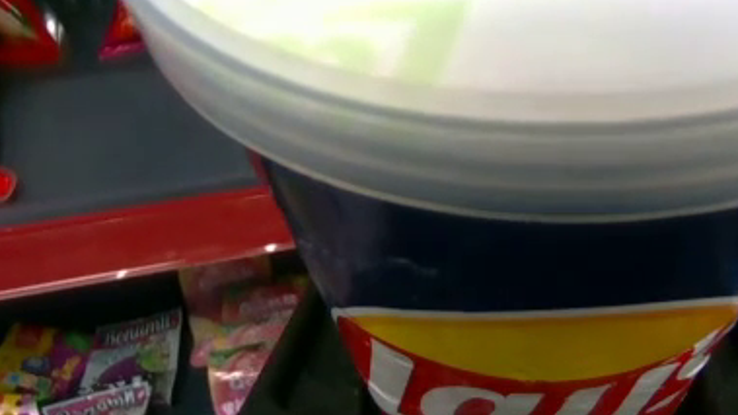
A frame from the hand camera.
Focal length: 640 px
For my depth test, please say which of the surface at column 78, row 6 and the surface at column 139, row 172 is the farther object.
=> The surface at column 78, row 6
how far the surface at column 78, row 6 from the surface at column 207, row 371
=> 41.3 centimetres
In this image, is the surface at column 207, row 371 over 100 centimetres away from the camera?
=> No
Depth estimate for the surface at column 219, row 310, please.
=> 80.7 centimetres
